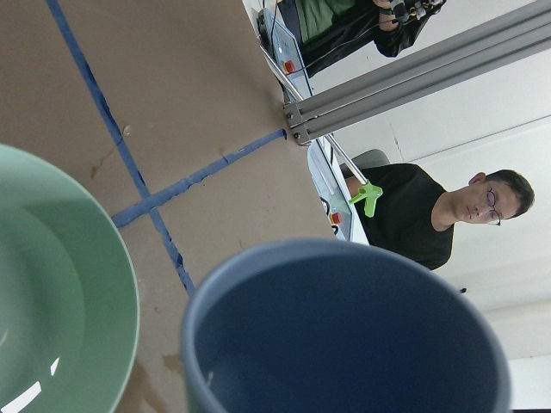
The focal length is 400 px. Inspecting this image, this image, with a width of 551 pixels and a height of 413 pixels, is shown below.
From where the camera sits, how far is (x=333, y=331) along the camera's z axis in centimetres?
14.7

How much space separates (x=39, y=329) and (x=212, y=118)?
273 mm

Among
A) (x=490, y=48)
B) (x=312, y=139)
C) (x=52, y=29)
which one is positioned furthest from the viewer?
(x=312, y=139)

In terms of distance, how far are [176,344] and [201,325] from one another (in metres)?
0.161

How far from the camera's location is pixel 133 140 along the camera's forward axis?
28.6 cm

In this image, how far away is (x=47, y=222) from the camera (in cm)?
18.2

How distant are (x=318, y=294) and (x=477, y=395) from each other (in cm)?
5.7

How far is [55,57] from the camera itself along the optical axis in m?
0.244

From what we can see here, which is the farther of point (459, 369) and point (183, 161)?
point (183, 161)

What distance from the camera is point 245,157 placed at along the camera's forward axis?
1.486ft

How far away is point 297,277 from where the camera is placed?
14.3 cm

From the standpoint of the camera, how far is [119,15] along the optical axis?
31.5 centimetres

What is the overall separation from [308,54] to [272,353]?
152.5cm

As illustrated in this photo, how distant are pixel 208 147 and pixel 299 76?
2.454ft

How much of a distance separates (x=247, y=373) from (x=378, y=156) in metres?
1.575

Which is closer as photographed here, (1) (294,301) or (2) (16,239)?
(1) (294,301)

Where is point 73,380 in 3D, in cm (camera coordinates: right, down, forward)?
(-8.8, 7.6, 17.2)

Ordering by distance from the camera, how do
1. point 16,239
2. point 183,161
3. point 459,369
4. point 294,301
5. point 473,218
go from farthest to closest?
point 473,218
point 183,161
point 16,239
point 294,301
point 459,369

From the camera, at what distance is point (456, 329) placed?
127 mm

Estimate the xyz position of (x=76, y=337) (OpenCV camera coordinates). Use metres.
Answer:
(-0.093, 0.062, 0.185)

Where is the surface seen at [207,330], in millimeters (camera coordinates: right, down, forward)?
(-22, 40, 127)

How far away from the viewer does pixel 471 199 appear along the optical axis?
1.455 m

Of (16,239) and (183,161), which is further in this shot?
(183,161)
